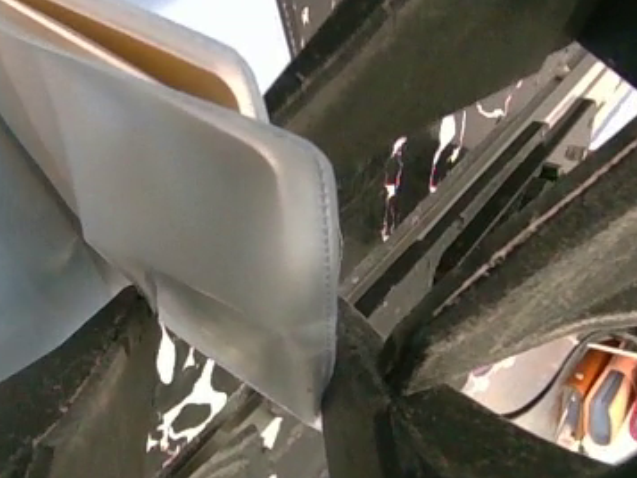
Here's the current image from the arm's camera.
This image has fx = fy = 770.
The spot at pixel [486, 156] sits 367 mm from the camera.
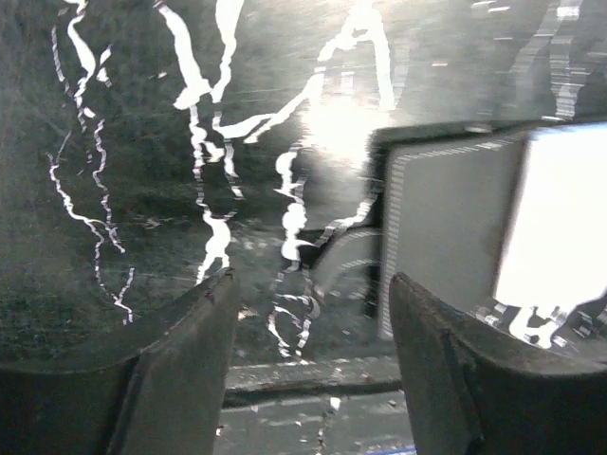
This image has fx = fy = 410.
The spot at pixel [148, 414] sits 70 mm from the camera.
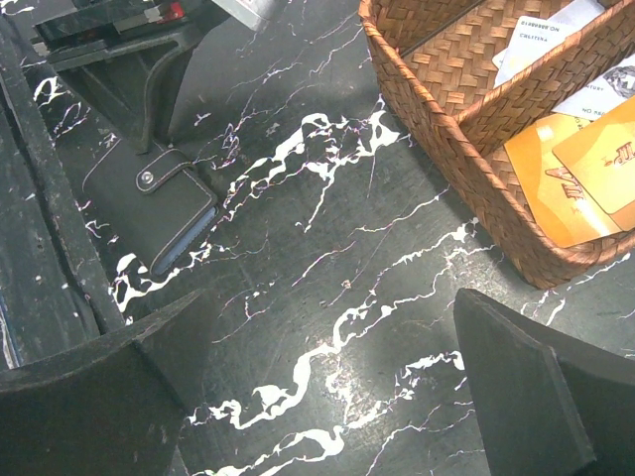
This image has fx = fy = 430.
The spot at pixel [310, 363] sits 287 mm from the camera.
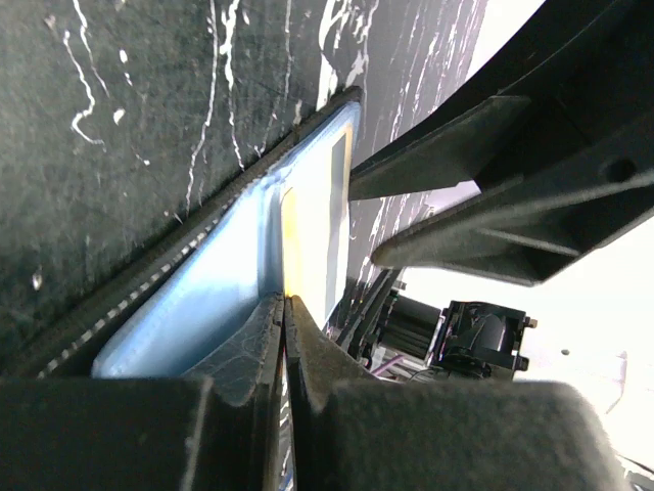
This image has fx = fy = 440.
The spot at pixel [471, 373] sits 441 mm from the camera.
